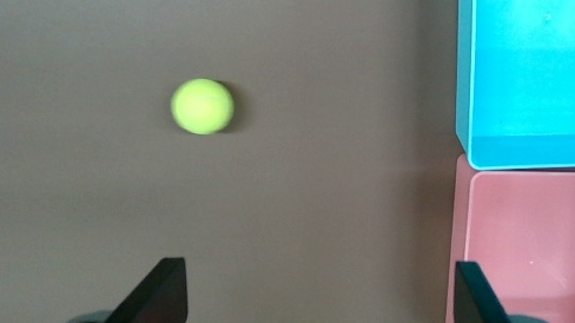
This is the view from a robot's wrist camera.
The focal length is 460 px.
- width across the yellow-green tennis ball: 7.3 cm
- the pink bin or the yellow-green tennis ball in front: The yellow-green tennis ball
